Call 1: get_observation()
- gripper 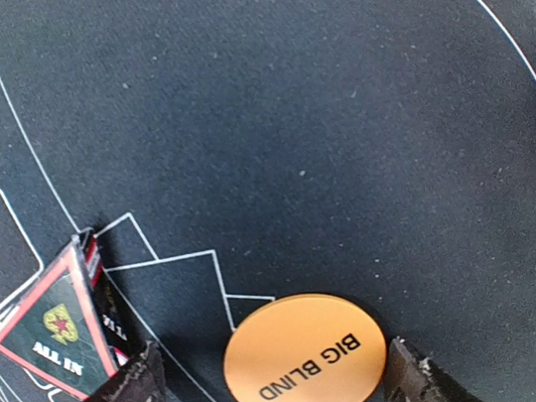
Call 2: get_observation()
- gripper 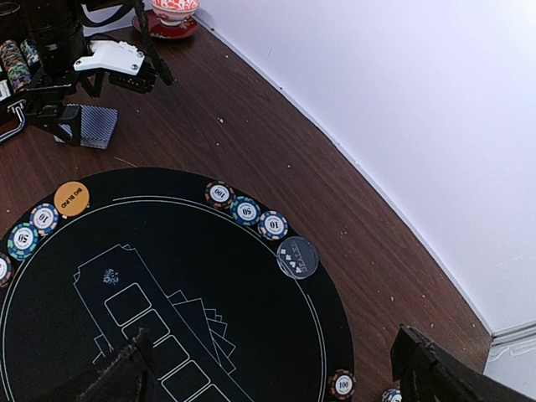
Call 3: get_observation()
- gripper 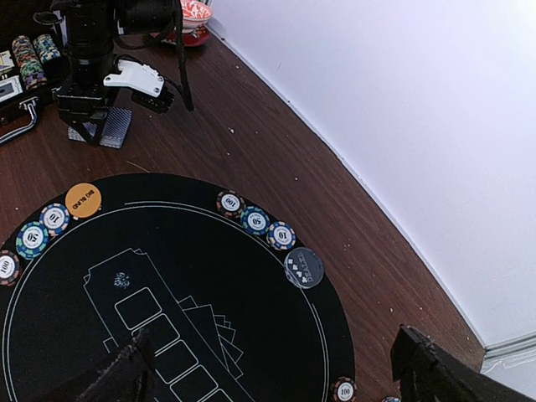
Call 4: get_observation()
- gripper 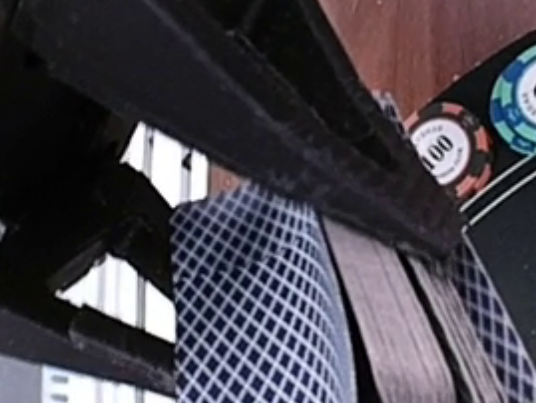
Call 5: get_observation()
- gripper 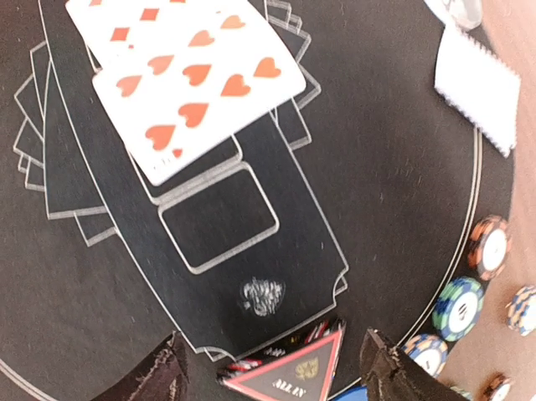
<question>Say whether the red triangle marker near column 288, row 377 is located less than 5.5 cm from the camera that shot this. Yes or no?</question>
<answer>no</answer>
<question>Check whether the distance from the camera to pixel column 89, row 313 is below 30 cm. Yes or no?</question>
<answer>yes</answer>
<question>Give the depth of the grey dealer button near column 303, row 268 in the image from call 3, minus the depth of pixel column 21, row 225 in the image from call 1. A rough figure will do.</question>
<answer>30 cm</answer>
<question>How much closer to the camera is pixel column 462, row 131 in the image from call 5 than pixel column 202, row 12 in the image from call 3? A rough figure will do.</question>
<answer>43 cm</answer>
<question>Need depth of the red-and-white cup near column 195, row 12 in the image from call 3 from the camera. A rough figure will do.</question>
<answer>58 cm</answer>
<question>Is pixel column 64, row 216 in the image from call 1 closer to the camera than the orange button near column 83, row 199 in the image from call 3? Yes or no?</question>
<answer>yes</answer>
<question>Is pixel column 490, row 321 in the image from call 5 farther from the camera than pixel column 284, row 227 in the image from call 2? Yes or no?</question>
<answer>no</answer>
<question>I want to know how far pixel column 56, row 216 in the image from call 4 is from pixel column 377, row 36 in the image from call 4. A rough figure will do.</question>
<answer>19 cm</answer>
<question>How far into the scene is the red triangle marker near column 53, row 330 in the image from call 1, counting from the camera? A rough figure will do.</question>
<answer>8 cm</answer>
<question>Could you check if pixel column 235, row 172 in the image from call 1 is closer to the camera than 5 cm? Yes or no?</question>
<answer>no</answer>
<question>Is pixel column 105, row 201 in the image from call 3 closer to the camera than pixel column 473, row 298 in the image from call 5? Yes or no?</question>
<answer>no</answer>
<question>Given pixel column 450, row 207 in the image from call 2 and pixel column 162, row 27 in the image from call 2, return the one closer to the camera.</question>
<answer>pixel column 450, row 207 in the image from call 2</answer>
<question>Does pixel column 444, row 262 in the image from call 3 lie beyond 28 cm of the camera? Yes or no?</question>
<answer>yes</answer>
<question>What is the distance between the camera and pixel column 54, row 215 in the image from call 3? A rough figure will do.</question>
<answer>27 cm</answer>
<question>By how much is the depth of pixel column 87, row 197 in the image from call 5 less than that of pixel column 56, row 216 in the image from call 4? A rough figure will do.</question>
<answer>4 cm</answer>
